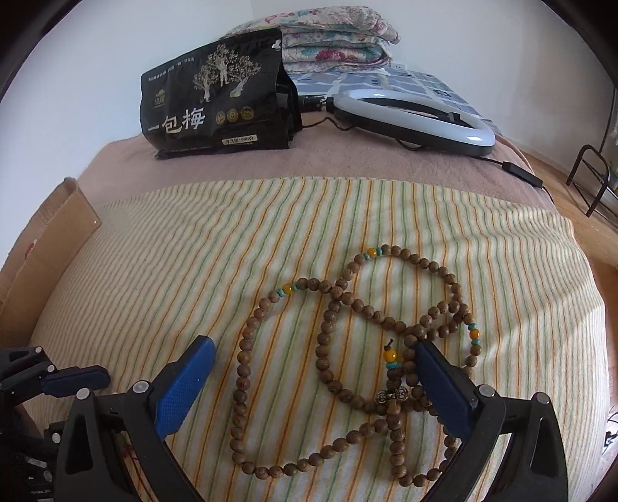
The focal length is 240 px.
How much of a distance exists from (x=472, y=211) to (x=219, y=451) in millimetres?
237

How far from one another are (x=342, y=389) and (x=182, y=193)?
0.223 metres

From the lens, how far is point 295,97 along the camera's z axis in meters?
0.231

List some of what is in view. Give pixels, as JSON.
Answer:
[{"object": "bead necklace", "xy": [347, 359]}]

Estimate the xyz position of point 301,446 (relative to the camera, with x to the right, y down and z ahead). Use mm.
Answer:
(-4, 81, 86)

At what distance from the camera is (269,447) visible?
86 millimetres

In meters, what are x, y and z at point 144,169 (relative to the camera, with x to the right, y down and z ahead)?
(-0.255, -0.153, 0.276)

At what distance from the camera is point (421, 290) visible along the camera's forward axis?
0.125 meters

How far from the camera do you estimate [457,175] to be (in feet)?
0.645

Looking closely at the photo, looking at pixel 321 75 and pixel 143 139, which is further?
pixel 321 75

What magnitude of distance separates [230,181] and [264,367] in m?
0.167

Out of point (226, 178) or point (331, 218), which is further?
point (226, 178)

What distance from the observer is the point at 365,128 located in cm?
24.0

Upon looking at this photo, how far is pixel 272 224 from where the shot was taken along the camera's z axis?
0.545 feet

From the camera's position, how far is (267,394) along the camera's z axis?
4.00 inches

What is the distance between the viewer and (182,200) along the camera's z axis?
199 mm

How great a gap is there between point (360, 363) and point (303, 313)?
4.0cm

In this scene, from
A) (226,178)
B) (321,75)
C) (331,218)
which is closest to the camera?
(331,218)
